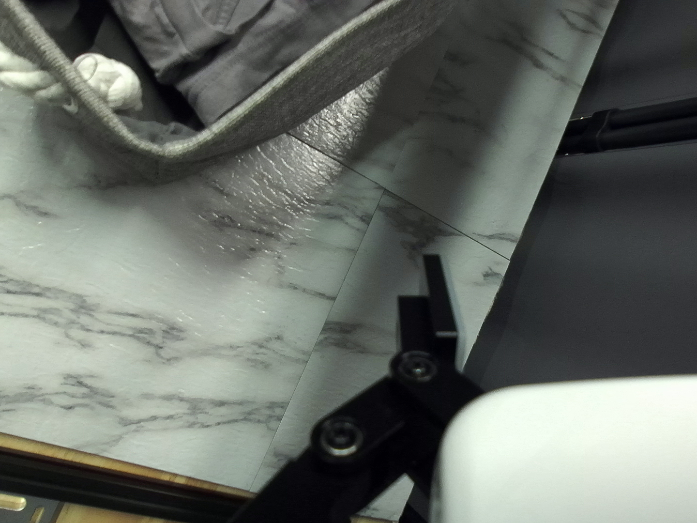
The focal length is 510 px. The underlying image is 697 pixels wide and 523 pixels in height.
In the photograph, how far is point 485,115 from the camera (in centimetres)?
47.2

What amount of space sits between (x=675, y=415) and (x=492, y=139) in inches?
17.25

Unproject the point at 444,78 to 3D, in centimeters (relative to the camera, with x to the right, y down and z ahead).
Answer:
(8.6, -16.3, 45.2)

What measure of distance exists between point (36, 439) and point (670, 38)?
633 millimetres

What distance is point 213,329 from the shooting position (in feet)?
1.305

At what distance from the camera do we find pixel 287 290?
0.417m

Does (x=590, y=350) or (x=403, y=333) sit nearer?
(x=403, y=333)

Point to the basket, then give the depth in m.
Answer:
(260, 123), 0.303 m

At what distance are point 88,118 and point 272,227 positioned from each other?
0.164 metres

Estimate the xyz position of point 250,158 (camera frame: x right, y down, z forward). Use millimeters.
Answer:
(-75, -79, 395)

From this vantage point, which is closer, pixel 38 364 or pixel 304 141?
pixel 38 364

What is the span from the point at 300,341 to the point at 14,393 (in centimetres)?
20.0

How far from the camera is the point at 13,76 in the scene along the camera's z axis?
247mm

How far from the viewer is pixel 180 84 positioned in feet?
1.070

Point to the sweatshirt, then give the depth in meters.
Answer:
[223,57], 0.317 meters

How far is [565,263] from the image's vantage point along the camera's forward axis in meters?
0.473

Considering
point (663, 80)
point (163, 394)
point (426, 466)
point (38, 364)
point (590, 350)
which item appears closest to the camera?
point (426, 466)

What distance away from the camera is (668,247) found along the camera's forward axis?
39.2 centimetres

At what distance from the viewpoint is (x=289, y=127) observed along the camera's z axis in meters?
0.355
